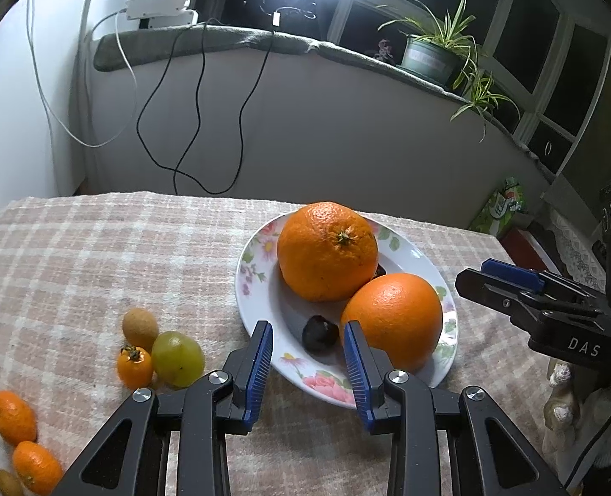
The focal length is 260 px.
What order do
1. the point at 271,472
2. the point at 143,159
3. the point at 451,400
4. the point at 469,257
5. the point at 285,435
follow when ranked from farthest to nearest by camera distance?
the point at 143,159 → the point at 469,257 → the point at 285,435 → the point at 271,472 → the point at 451,400

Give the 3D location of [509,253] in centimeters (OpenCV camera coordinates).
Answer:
(70.0, 0.7, 69.5)

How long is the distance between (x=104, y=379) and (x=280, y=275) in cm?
15.3

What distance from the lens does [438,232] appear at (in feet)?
1.138

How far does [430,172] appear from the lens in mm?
639

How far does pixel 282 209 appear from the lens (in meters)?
0.290

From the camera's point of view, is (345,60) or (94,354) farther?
(345,60)

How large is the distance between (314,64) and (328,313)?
1.484 ft

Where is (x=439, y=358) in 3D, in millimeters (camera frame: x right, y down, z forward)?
(98, 80, 159)

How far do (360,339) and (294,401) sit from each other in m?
0.081

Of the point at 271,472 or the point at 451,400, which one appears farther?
the point at 271,472

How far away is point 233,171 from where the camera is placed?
21.35 inches

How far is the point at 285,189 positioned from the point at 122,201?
1.362ft

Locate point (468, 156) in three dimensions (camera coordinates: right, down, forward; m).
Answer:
(0.466, -0.270, 0.611)

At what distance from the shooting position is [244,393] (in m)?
0.072

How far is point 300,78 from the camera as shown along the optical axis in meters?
0.422

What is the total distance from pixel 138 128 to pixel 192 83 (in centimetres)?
14.1

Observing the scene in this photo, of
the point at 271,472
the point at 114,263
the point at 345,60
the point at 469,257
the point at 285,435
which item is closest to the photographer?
the point at 271,472

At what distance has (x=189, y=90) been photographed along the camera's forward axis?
37.9cm

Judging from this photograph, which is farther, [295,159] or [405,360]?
[295,159]

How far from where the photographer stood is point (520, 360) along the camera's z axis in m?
0.208

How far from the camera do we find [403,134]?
0.545 metres

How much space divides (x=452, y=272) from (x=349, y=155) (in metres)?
0.380
